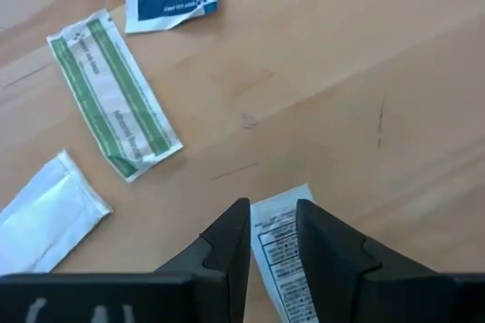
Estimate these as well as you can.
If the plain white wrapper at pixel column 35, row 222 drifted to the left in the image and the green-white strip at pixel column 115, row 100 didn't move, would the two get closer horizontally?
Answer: No.
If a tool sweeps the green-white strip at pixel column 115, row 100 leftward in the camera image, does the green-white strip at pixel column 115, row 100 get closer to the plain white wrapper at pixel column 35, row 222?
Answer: Yes.
